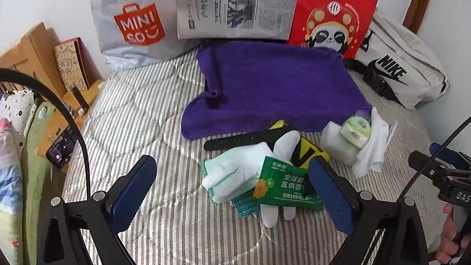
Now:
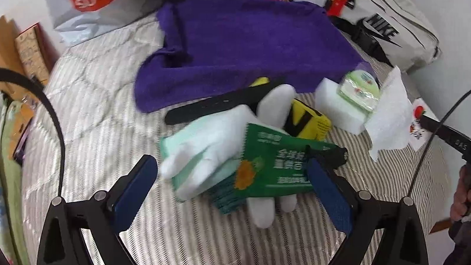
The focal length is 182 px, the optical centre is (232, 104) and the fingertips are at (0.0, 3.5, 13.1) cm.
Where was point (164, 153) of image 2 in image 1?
[204, 171]
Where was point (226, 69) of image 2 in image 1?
[254, 114]
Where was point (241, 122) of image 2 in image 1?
[261, 154]
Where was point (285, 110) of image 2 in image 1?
[292, 148]
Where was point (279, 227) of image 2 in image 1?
[281, 230]
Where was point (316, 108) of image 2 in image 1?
[320, 145]
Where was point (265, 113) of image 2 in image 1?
[278, 149]
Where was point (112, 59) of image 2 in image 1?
[158, 90]
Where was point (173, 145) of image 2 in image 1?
[211, 166]
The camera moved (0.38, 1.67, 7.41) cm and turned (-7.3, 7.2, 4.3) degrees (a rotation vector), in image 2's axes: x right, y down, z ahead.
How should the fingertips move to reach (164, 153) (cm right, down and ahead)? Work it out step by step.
Match in image 1: (204, 171)
Lens distortion: too large to triangulate
Depth by eye: about 16.5 cm
Right of the camera: about -6.7 cm
Down from the camera: about 4.8 cm
From the fingertips = (right, down, depth) - fingertips = (-6.7, 4.8, 16.5) - (0.0, 3.5, 13.1) = (-6.7, 1.3, 3.4) cm
Between the fingers? no
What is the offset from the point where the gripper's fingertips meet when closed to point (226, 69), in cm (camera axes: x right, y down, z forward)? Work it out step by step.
Match in image 1: (254, 114)
Lens distortion: small
With the camera's turn undone = (254, 114) rotated by (7.3, -7.2, -4.3) degrees = (231, 90)
Disparity in y = 90 - 69 = 21 px
Pixels from centre = 90 - 104 = -14 px
Depth = (focal length * move down - pixels from centre * move ahead) / disparity = (182 * 1.67 - (-14) * 7.41) / 21 = (303.94 - (-103.74)) / 21 = 407.68 / 21 = 19.4 cm
Right of the camera = (x - centre x) * depth / focal length = (226 - 232) * 19.4 / 182 = -0.6 cm
Down from the camera = (y - centre y) * depth / focal length = (69 - 104) * 19.4 / 182 = -3.7 cm
From the fingertips = (right, down, depth) - fingertips = (-0.6, -3.7, 19.4) - (0.0, 3.5, 13.1) = (-0.6, -7.2, 6.3) cm
Between the fingers? no
